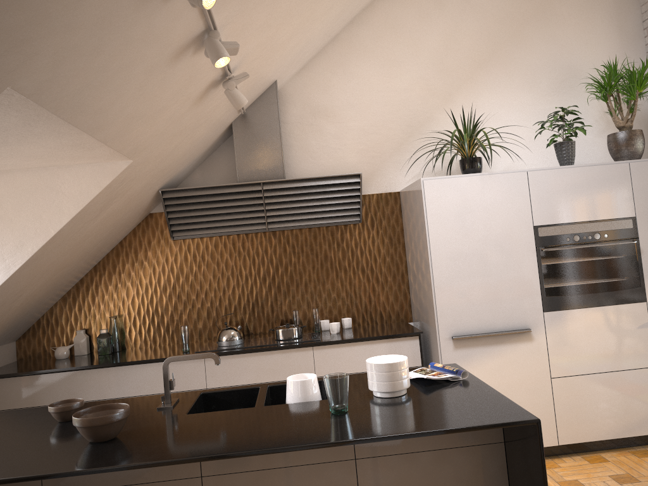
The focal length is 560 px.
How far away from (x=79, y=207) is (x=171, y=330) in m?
1.56

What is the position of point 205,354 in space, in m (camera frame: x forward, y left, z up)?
(2.60, 0.55, -0.63)

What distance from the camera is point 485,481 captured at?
2.22 m

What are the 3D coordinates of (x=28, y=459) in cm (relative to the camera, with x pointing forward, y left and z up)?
(198, 104, -85)

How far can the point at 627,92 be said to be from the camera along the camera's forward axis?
170 inches

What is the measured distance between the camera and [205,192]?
4250mm

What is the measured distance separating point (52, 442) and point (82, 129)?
1309 millimetres

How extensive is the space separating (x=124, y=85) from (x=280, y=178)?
192 cm

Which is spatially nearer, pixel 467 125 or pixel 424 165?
pixel 467 125

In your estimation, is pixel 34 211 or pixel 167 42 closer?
pixel 167 42

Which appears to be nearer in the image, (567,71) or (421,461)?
(421,461)

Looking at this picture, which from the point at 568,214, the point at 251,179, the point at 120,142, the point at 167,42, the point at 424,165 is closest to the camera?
the point at 167,42

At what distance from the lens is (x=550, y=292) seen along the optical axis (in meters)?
3.88

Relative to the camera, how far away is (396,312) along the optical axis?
4590 millimetres

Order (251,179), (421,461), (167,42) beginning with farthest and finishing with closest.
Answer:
(251,179), (167,42), (421,461)

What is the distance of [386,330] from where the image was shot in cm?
418

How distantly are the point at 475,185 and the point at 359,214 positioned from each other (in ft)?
3.35

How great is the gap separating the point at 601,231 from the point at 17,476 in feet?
12.1

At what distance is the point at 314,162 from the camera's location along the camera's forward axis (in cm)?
464

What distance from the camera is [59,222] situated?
3.26 m

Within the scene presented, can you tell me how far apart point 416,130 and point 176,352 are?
260 cm

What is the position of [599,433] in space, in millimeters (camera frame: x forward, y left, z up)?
(3827, -1881, -1461)

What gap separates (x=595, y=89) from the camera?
15.0 feet
